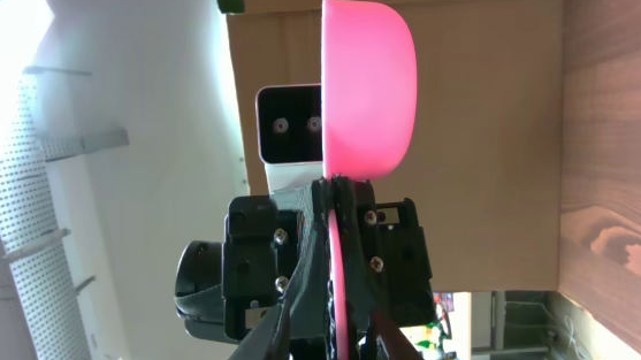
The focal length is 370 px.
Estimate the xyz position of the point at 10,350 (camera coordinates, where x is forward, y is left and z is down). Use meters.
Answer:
(1.666, 1.379, 0.761)

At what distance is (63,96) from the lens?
2047 mm

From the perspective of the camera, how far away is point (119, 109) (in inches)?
87.52

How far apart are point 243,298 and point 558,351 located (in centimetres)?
280.2

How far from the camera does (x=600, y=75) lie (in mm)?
693

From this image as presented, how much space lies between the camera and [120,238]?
234.0cm

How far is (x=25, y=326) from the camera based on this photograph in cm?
164.1

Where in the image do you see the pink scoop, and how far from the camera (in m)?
(365, 89), 0.119 m

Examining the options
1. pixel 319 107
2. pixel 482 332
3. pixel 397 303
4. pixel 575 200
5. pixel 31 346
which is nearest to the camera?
pixel 397 303

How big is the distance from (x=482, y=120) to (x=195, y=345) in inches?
92.29

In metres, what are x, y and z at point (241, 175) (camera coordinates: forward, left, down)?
(2.256, 0.474, -0.027)

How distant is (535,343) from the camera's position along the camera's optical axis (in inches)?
94.13

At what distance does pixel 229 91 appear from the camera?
2.18 metres

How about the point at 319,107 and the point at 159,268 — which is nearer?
the point at 319,107

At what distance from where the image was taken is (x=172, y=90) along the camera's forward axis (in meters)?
2.20

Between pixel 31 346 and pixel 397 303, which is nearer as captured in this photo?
pixel 397 303

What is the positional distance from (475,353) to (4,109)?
2.79 metres

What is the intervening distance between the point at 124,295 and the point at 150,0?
179.9 cm
